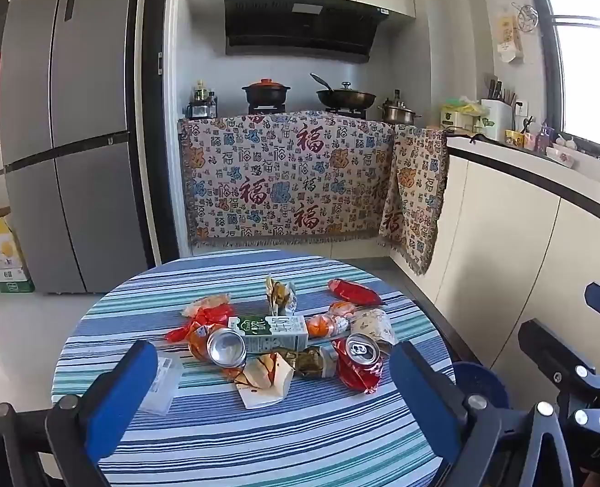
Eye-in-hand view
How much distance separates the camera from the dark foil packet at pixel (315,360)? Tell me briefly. Roughly 14.0 in from the viewpoint.
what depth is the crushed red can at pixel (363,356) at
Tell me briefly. 13.6 in or so.
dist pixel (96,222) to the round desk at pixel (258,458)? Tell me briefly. It comes to 47.1 in.
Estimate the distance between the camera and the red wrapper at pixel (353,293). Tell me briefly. About 20.9 in from the camera.
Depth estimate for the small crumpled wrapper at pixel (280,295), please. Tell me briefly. That's 17.7 in.
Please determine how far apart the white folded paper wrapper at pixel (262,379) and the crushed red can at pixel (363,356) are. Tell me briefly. Roughly 5.4 in.
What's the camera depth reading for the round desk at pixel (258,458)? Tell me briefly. Its depth is about 9.3 in.
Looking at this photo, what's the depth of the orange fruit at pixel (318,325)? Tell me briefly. Estimated at 16.4 in.
